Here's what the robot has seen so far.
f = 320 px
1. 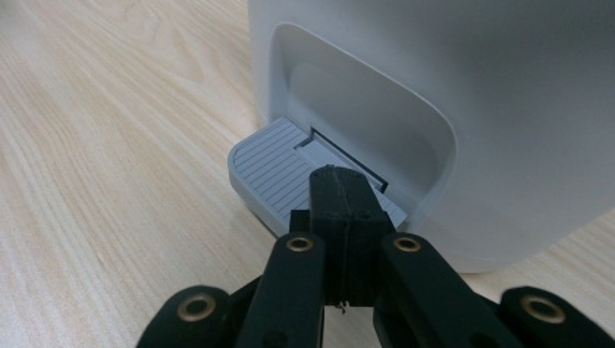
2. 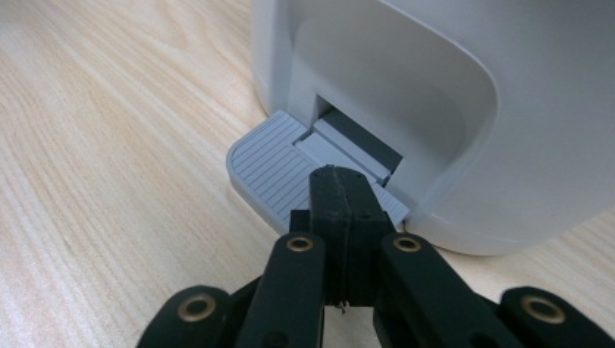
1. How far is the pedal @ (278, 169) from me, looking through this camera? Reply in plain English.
The depth is 122 mm.
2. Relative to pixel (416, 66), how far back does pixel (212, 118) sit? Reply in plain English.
That's about 75 mm.
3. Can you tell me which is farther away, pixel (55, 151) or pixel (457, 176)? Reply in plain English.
Pixel (55, 151), I'd say.
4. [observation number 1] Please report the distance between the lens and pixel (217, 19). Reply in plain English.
Somewhere near 252 mm.
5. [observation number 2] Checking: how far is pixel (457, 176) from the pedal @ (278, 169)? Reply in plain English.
Approximately 62 mm.
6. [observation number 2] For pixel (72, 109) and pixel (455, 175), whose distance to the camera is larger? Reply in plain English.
My answer is pixel (72, 109).
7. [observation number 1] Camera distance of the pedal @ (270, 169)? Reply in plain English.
It's about 110 mm away.
